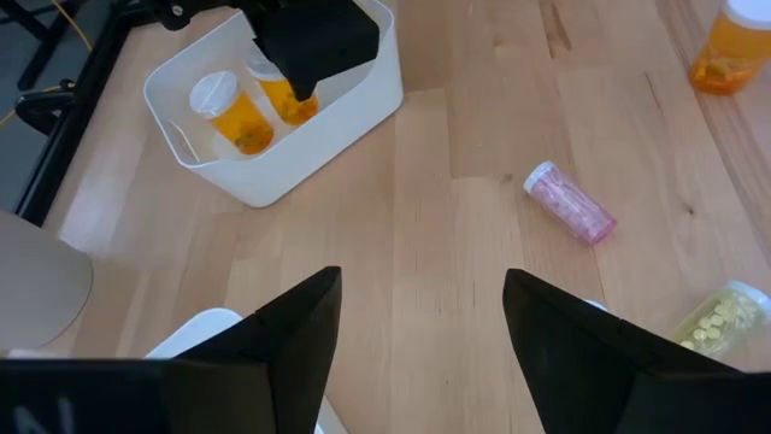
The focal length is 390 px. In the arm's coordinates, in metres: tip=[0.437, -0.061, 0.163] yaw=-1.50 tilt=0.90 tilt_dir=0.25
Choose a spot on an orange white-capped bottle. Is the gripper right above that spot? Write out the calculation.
Orange white-capped bottle: at (735, 54)
Spot straight below the gripper: (463, 378)
Offset right in the picture ~ 0.204 m
Offset up in the picture ~ 0.192 m
Picture right, in the arm's axes = (cos(yaw), sin(yaw)) = (cos(-1.50), sin(-1.50)) = (0.071, -0.997)
Picture up, in the arm's axes = (-sin(yaw), cos(yaw)) = (0.997, 0.071)
Move = offset right * picture right + offset up * picture up = 0.204 * (0.071, -0.997) + 0.192 * (0.997, 0.071) = (0.206, -0.190) m
Target = tip + move = (0.437, -0.061) + (0.206, -0.190) = (0.643, -0.251) m
Distance to move = sqrt(0.206**2 + (-0.190)**2) = 0.280 m
Lined up (within 0.02 m)? 0.280 >= 0.02, so no
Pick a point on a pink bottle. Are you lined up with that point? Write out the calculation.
Pink bottle: at (549, 186)
Spot straight below the gripper: (463, 378)
Offset right in the picture ~ 0.073 m
Offset up in the picture ~ 0.119 m
Picture right, in the arm's axes = (cos(yaw), sin(yaw)) = (cos(-1.50), sin(-1.50)) = (0.071, -0.997)
Picture up, in the arm's axes = (-sin(yaw), cos(yaw)) = (0.997, 0.071)
Move = offset right * picture right + offset up * picture up = 0.073 * (0.071, -0.997) + 0.119 * (0.997, 0.071) = (0.124, -0.064) m
Target = tip + move = (0.437, -0.061) + (0.124, -0.064) = (0.561, -0.125) m
Distance to move = sqrt(0.124**2 + (-0.064)**2) = 0.140 m
Lined up (within 0.02 m)? 0.140 >= 0.02, so no
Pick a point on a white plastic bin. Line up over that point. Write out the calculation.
White plastic bin: at (359, 94)
Spot straight below the gripper: (463, 378)
Offset right in the picture ~ -0.059 m
Offset up in the picture ~ 0.206 m
Picture right, in the arm's axes = (cos(yaw), sin(yaw)) = (cos(-1.50), sin(-1.50)) = (0.071, -0.997)
Picture up, in the arm's axes = (-sin(yaw), cos(yaw)) = (0.997, 0.071)
Move = offset right * picture right + offset up * picture up = -0.059 * (0.071, -0.997) + 0.206 * (0.997, 0.071) = (0.201, 0.073) m
Target = tip + move = (0.437, -0.061) + (0.201, 0.073) = (0.638, 0.012) m
Distance to move = sqrt(0.201**2 + 0.073**2) = 0.214 m
Lined up before moving (within 0.02 m)? 0.214 >= 0.02, so no
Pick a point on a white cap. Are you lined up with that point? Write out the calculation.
White cap: at (215, 91)
Spot straight below the gripper: (463, 378)
Offset right in the picture ~ -0.179 m
Offset up in the picture ~ 0.218 m
Picture right, in the arm's axes = (cos(yaw), sin(yaw)) = (cos(-1.50), sin(-1.50)) = (0.071, -0.997)
Picture up, in the arm's axes = (-sin(yaw), cos(yaw)) = (0.997, 0.071)
Move = offset right * picture right + offset up * picture up = -0.179 * (0.071, -0.997) + 0.218 * (0.997, 0.071) = (0.205, 0.194) m
Target = tip + move = (0.437, -0.061) + (0.205, 0.194) = (0.642, 0.133) m
Distance to move = sqrt(0.205**2 + 0.194**2) = 0.282 m
Lined up (within 0.02 m)? 0.282 >= 0.02, so no
